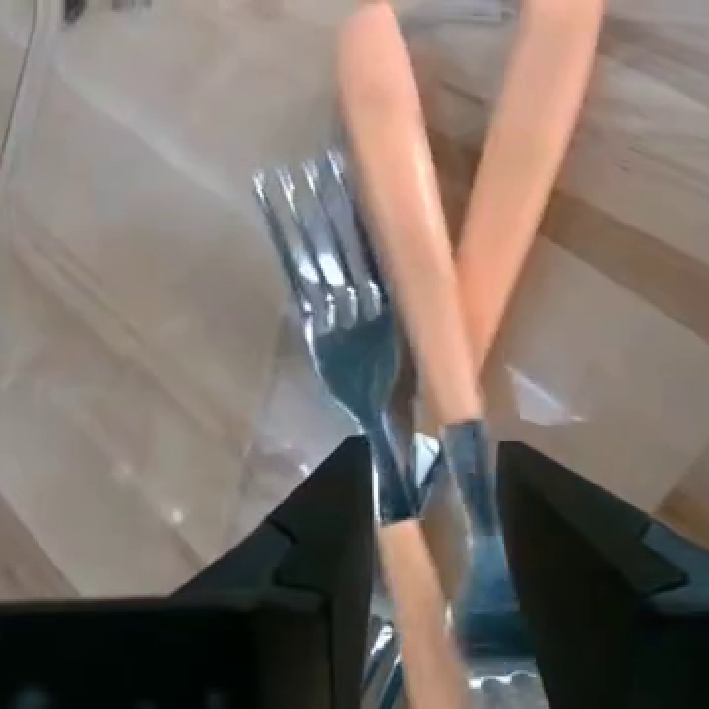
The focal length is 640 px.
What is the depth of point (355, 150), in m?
0.146
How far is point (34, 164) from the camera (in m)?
0.229
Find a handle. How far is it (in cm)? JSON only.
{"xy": [385, 119], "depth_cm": 14.1}
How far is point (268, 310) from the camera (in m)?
0.186
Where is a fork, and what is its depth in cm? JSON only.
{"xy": [306, 203], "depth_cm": 16.6}
